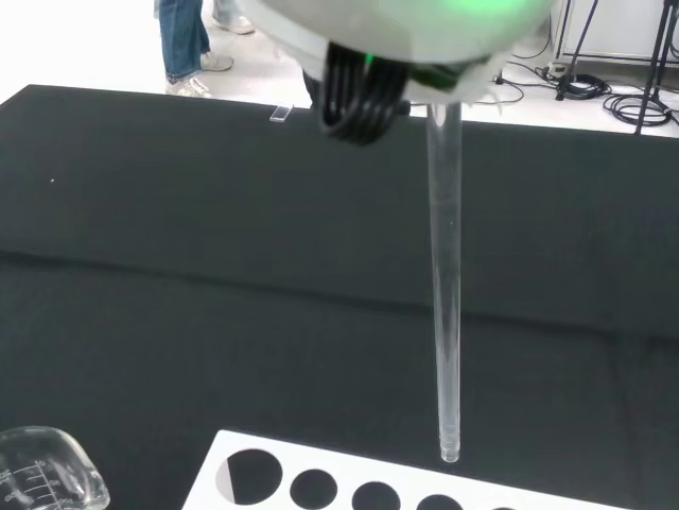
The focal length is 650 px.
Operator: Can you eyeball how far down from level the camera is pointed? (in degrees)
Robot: 38 deg.
